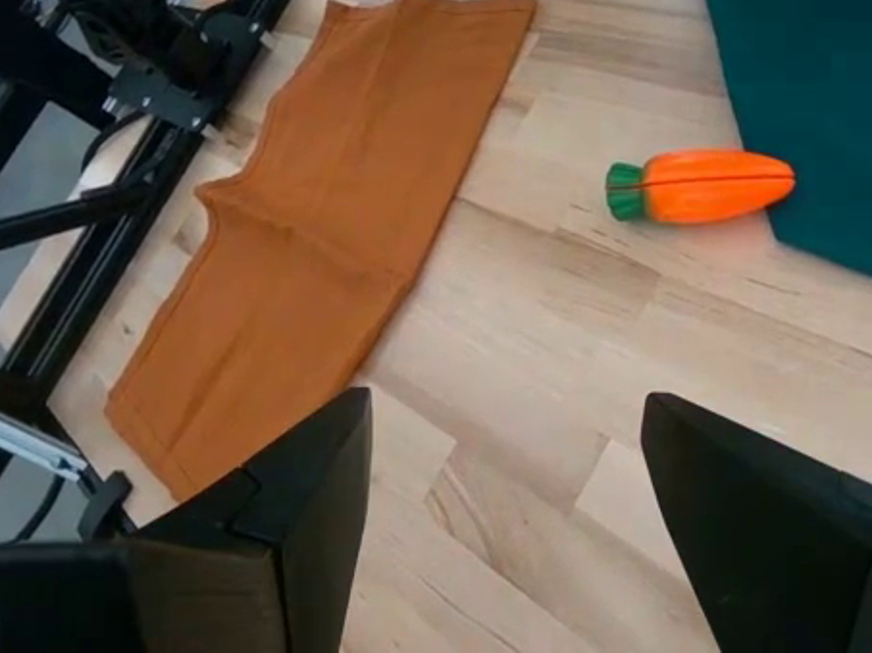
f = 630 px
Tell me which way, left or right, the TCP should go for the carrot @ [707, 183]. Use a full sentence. Relative to the end effector, the carrot @ [707, 183] falls on the right.
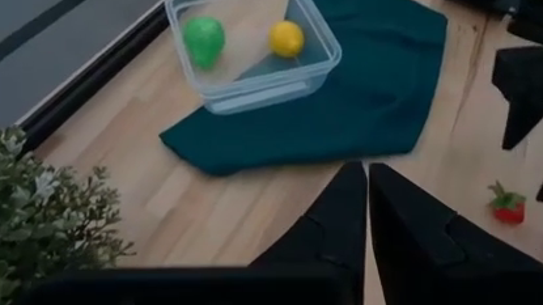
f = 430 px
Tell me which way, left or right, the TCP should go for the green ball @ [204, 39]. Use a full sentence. Relative to the end effector, the green ball @ [204, 39] falls on the left.
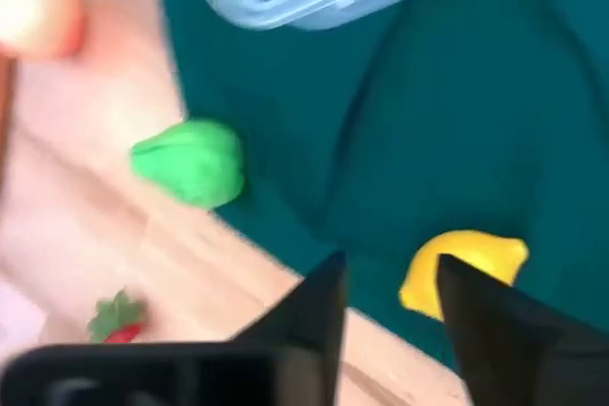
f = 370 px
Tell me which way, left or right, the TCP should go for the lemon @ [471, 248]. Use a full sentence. Relative to the end effector, the lemon @ [471, 248] falls on the right.
